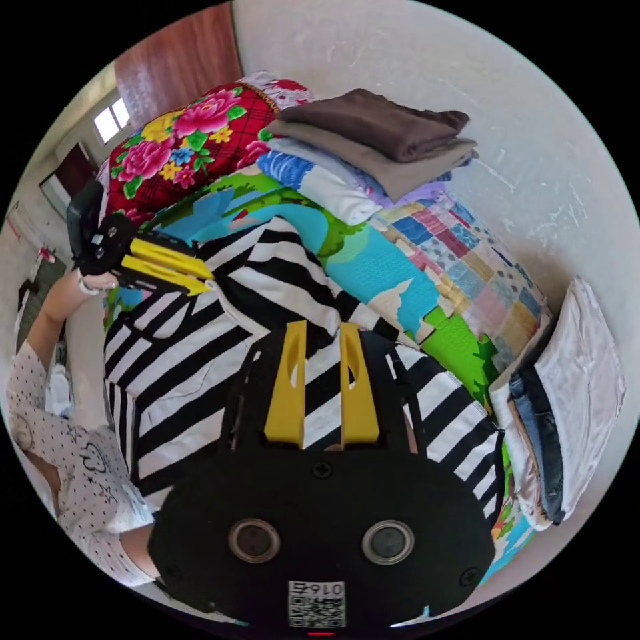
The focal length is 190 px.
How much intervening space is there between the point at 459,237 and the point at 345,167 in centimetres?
35.0

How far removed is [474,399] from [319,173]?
1.855 ft

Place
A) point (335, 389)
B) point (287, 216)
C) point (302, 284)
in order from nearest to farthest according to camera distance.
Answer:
1. point (335, 389)
2. point (302, 284)
3. point (287, 216)

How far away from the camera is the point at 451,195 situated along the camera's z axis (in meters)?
0.43

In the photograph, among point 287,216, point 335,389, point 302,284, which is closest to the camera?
point 335,389

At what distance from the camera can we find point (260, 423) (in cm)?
6.2

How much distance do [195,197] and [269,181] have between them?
27.3 cm

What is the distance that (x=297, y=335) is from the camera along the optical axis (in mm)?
104

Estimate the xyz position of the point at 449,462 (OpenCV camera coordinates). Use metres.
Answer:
(0.208, 0.222, 0.219)

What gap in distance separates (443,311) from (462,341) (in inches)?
2.73

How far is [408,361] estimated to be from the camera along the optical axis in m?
0.28

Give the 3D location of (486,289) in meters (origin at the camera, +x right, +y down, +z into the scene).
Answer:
(0.390, -0.090, 0.343)

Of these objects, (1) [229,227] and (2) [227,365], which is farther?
(1) [229,227]

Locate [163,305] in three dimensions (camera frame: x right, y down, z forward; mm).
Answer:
(-352, -49, 328)

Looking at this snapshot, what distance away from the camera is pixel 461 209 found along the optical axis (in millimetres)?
431

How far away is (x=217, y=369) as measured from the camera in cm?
27.9

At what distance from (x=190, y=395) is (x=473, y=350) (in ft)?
1.71

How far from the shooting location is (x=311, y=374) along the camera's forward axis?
275 mm

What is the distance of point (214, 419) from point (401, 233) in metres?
0.54

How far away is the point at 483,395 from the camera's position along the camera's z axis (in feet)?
0.86

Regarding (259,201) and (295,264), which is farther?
(259,201)

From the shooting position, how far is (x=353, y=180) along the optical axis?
0.34m
